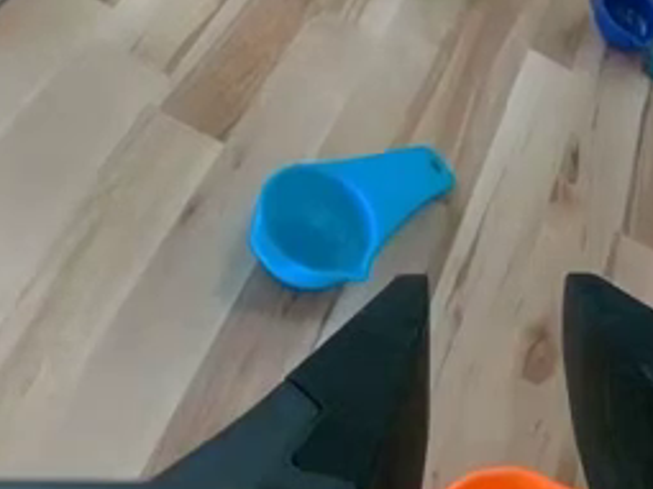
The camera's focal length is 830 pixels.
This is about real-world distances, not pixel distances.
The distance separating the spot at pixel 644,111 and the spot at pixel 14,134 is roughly 0.38 m.
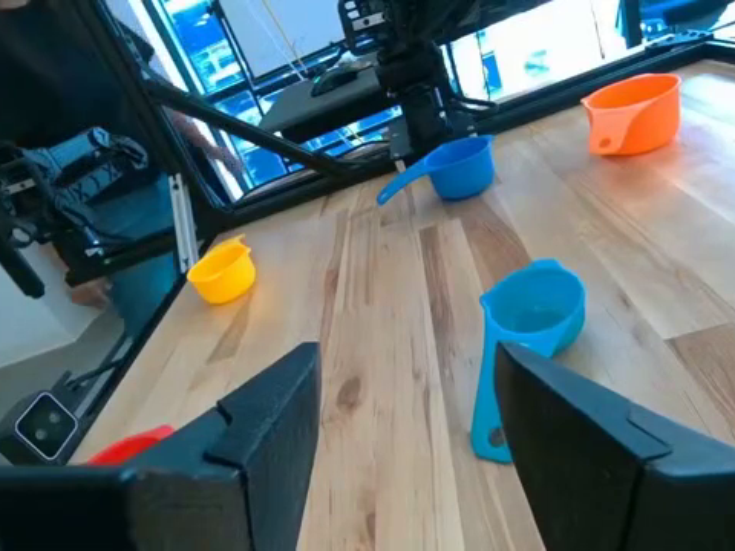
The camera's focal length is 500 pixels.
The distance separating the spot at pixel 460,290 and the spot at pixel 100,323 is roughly 3.25 m.
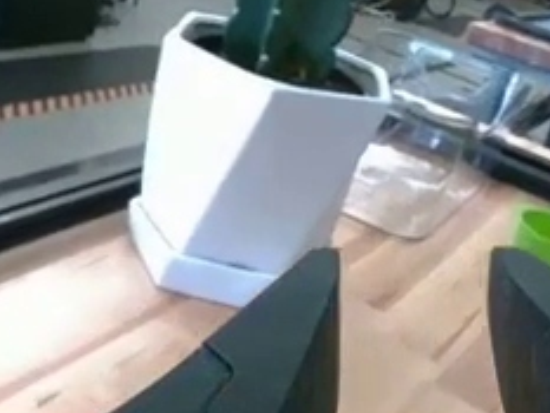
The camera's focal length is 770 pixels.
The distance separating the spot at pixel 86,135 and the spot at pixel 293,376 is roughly 3.02 m.
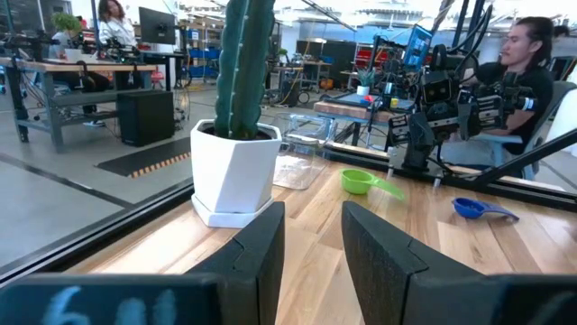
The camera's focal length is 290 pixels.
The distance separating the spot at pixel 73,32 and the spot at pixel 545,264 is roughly 4.22 m.
